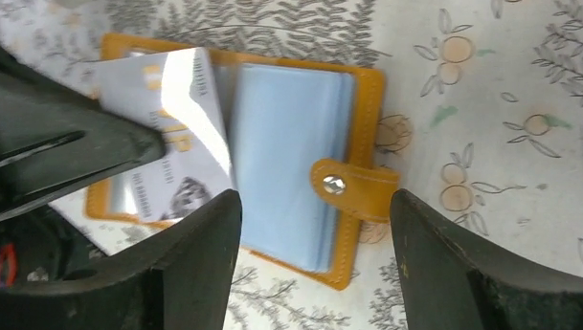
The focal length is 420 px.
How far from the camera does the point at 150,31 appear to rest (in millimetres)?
265

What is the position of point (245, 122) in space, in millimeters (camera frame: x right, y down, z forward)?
(-23, -22, 212)

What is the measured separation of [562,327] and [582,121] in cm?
12.4

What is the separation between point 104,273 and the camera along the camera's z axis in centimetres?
7.8

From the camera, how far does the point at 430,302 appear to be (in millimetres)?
96

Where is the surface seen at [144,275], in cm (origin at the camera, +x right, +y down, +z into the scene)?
(-2.6, 2.0, 7.7)

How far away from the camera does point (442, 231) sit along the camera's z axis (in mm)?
99

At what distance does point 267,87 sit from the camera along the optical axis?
204 millimetres

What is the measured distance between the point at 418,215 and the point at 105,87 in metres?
0.166

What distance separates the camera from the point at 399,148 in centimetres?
18.0

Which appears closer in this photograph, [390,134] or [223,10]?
[390,134]

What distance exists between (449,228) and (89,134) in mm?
166

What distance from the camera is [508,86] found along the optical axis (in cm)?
15.3

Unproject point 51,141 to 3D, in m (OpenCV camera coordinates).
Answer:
(-0.109, -0.011, 0.194)

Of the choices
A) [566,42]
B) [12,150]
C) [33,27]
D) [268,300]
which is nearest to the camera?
[566,42]

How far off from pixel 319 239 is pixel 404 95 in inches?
3.10

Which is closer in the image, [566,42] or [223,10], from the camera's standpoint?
[566,42]

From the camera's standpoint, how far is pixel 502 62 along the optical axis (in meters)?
0.154

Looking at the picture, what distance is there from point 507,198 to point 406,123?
1.99 inches

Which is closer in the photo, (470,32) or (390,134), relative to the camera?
(470,32)

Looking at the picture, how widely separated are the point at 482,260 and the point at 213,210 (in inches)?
2.85

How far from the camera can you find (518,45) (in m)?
0.150

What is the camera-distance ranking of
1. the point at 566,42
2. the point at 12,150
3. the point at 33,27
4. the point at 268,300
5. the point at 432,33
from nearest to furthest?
the point at 566,42 → the point at 432,33 → the point at 12,150 → the point at 268,300 → the point at 33,27
